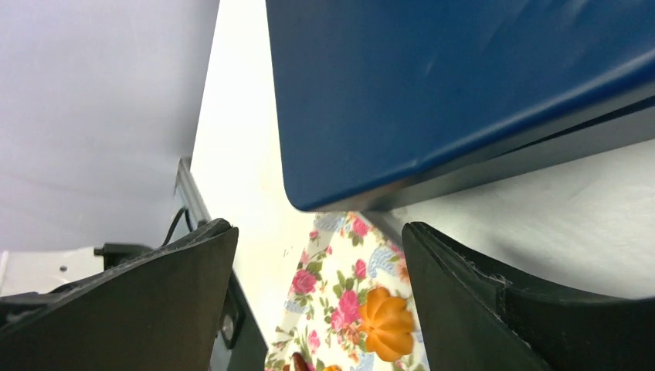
- How far is the spot at pixel (531, 250) away from the spot at pixel (170, 263)? Measure in cm. No need to be exact.
- 14 centimetres
- Which is the closer of the two, the spot at pixel (531, 250) or the spot at pixel (477, 309)?
- The spot at pixel (477, 309)
- The spot at pixel (347, 243) nearer to the lens than the spot at pixel (467, 73)? (yes/no)
- No
- In terms of distance from the camera, by what margin does the spot at pixel (170, 263) exceed the spot at pixel (626, 76)? Measure in cm. No need to be exact.
- 2 centimetres
- Work out how far the spot at pixel (178, 274) is from the camera's viewpoint. Measure in cm. No need to be exact.
- 9 centimetres
